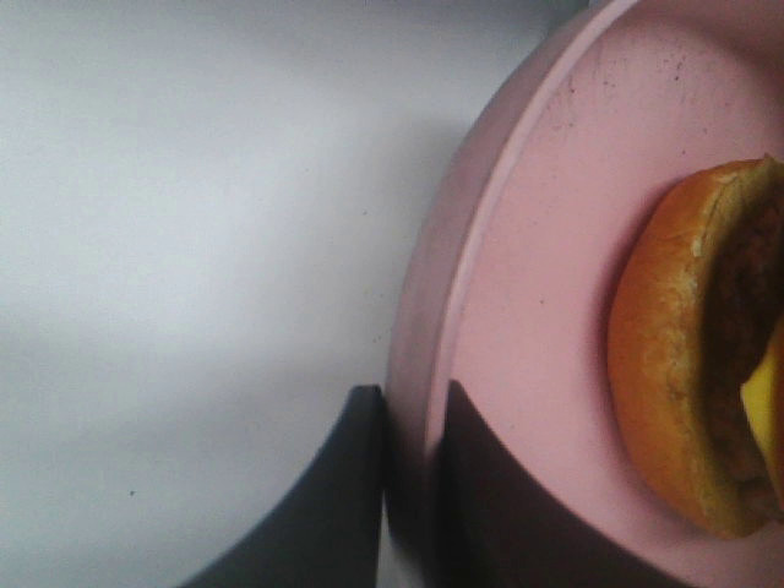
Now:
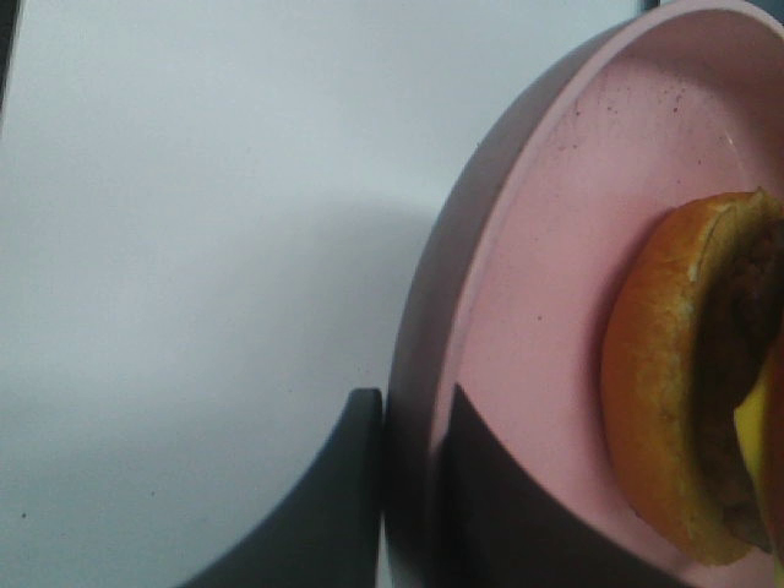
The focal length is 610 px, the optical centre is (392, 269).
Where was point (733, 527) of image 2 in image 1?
moved
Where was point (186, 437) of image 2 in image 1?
out of view
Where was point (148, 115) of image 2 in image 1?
out of view
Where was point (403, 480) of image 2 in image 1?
on the gripper
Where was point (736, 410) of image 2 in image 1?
moved
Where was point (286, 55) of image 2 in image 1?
out of view
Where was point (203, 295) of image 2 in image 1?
out of view
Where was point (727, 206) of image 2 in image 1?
moved
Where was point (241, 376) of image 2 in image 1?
out of view
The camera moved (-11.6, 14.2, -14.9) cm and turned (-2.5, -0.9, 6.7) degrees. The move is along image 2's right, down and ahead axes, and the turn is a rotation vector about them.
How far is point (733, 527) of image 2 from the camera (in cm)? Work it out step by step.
Same point in image 1: it moved, so can't triangulate
Depth by eye: about 14.4 cm
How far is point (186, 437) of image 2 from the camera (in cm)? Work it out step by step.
Same point in image 1: out of view, so can't triangulate
Depth by eye: about 25.7 cm
